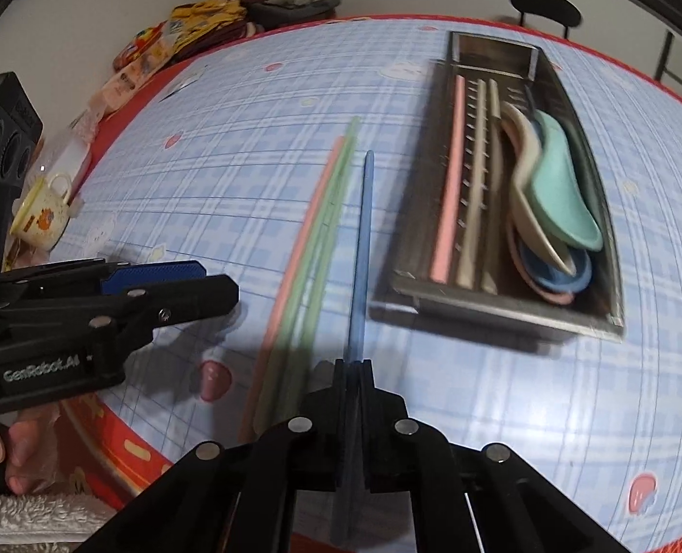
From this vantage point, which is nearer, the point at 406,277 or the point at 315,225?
the point at 406,277

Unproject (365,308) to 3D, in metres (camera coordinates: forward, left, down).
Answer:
(0.145, -0.012, 0.016)

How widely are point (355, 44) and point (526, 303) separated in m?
0.39

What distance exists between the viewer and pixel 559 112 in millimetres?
144

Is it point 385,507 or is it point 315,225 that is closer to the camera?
point 385,507

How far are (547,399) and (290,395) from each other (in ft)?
0.40

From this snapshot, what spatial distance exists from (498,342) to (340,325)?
0.253 ft

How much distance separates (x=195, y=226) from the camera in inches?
7.97

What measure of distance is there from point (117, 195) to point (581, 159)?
0.43 meters

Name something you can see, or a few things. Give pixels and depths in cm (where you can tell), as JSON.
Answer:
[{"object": "metal tray", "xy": [498, 318]}, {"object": "blue chopstick", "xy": [360, 260], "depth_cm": 15.7}]

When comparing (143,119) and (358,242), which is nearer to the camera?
(358,242)

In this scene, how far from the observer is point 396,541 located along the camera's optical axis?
92 millimetres

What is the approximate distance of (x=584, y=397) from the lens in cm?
9.8

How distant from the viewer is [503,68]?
0.705 ft

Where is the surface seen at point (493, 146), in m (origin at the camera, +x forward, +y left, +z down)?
(0.170, -0.103, -0.090)

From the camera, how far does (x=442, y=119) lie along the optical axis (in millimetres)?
141

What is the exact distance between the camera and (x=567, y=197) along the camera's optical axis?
110 millimetres

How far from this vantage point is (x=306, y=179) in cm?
19.5
